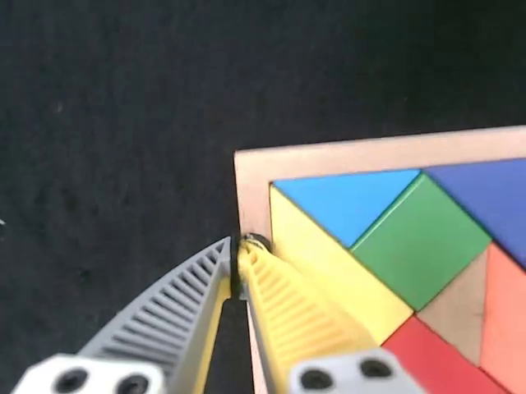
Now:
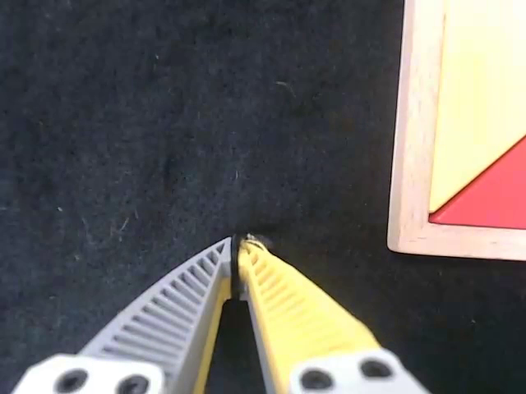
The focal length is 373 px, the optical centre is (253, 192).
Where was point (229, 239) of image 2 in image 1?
on the gripper
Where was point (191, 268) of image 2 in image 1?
on the gripper
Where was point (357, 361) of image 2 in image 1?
on the gripper
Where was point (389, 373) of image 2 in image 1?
on the gripper
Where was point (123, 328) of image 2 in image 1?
on the gripper
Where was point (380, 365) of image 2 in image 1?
on the gripper
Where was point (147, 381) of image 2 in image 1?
on the gripper
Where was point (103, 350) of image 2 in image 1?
on the gripper
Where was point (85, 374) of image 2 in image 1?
on the gripper
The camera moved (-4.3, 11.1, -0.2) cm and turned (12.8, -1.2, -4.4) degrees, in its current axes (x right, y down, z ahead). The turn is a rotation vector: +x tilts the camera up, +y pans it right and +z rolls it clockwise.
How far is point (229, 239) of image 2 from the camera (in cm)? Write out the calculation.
In image 1: it moves with the camera, so can't triangulate
Depth by eye ≈ 13.7 cm
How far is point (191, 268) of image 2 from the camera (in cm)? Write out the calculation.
In image 1: it moves with the camera, so can't triangulate
Depth by eye ≈ 11.4 cm
